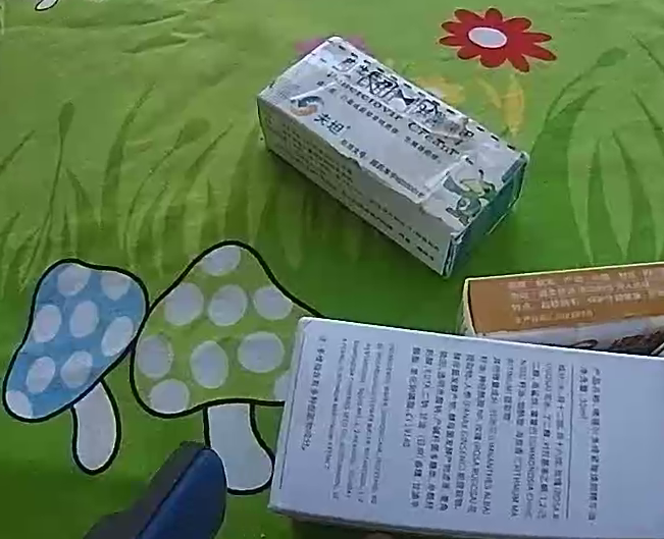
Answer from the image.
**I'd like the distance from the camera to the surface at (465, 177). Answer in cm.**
Approx. 15.8cm.

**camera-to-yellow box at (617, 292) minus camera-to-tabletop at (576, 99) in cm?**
Approx. -6.2cm.

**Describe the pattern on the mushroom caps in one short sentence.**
The mushroom caps are covered in pale round spots.

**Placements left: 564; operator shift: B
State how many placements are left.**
564 placements

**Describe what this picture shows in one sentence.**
Three small printed cardboard boxes lie on a bright green cloth decorated with cartoon mushrooms, grass and flowers.

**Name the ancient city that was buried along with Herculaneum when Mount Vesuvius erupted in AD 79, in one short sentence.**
The city was Pompeii.

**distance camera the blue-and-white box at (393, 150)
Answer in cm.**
Approx. 16.3cm.

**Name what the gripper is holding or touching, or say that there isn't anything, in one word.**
Nothing

